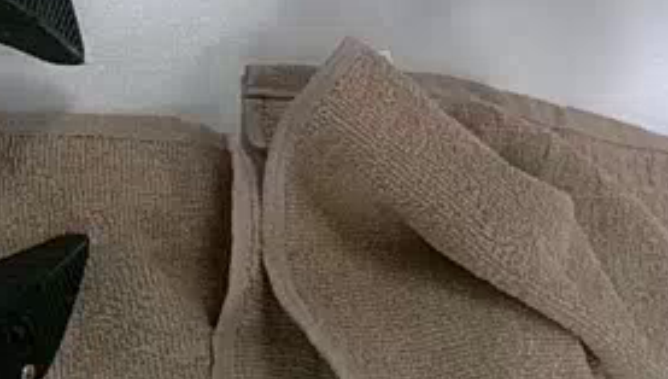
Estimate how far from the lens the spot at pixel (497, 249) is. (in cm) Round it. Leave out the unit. 21
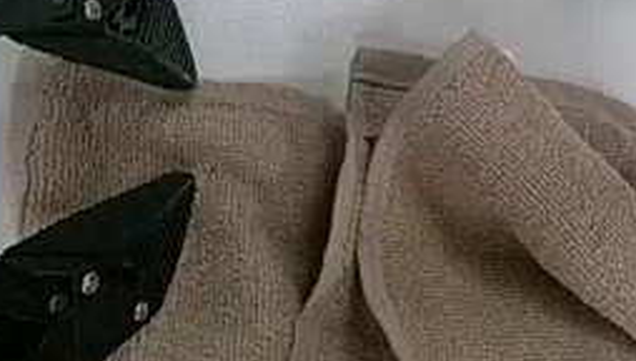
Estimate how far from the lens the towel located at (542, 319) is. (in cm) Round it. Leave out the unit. 20
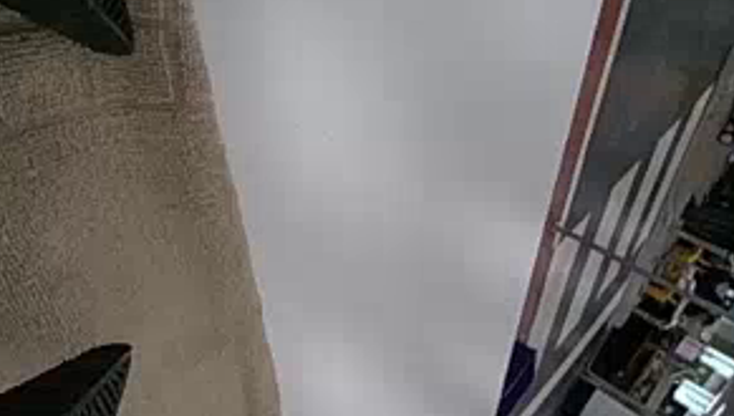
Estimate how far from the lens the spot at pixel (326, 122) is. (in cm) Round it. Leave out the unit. 28
